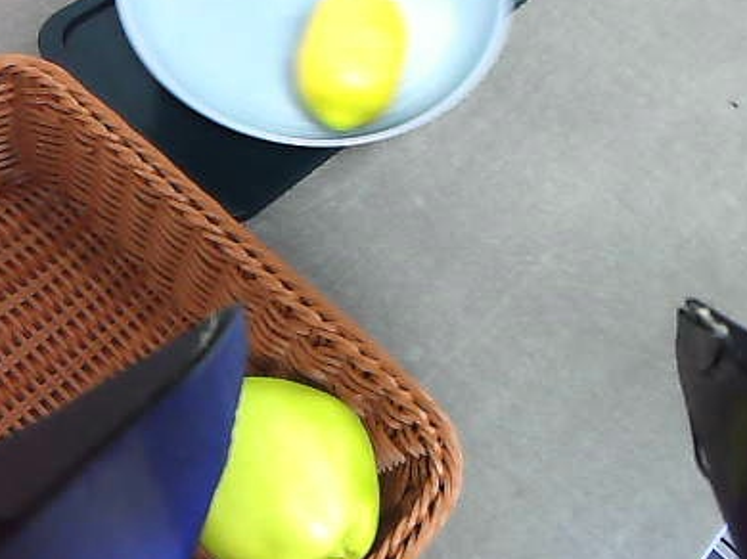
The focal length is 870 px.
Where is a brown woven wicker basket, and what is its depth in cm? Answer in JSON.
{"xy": [12, 270], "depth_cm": 40.8}
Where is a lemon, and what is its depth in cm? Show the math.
Location: (351, 54)
Edge pixels: (302, 41), (404, 73)
Apparent size = sqrt((404 - 302)^2 + (73 - 41)^2) = 107 px
True size ≈ 5.7 cm
Depth = focal length * true size / apparent size = 870 * 5.7 / 107 = 46.3 cm
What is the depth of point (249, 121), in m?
0.456
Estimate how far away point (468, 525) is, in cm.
39.0
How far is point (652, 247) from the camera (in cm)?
46.9
